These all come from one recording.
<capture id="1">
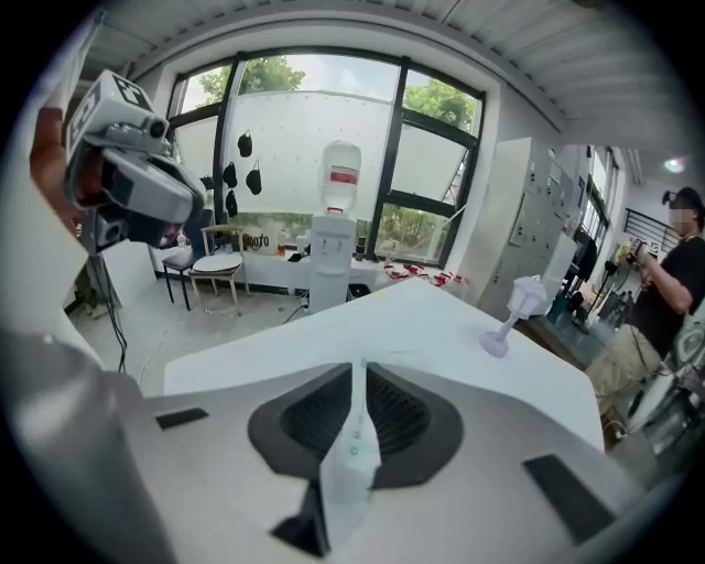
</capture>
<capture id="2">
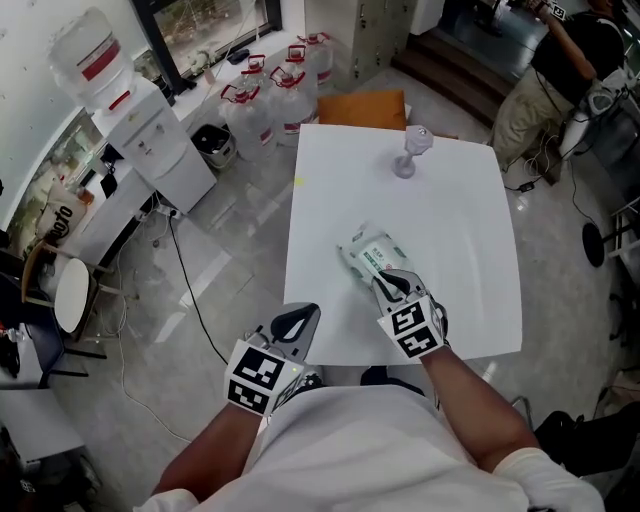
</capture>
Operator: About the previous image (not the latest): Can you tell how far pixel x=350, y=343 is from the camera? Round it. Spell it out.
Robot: twenty-nine centimetres
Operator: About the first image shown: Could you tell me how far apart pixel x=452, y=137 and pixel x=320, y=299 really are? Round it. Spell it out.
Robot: two hundred eight centimetres
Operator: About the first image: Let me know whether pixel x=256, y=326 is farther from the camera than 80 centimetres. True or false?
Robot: true
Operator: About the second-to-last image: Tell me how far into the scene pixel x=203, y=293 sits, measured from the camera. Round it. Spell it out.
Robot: one hundred thirty-four centimetres
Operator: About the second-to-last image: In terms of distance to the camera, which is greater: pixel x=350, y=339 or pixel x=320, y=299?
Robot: pixel x=320, y=299
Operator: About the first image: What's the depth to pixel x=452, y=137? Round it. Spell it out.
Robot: one hundred twenty-six centimetres
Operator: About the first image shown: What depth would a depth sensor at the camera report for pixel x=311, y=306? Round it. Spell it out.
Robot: one hundred thirty-nine centimetres
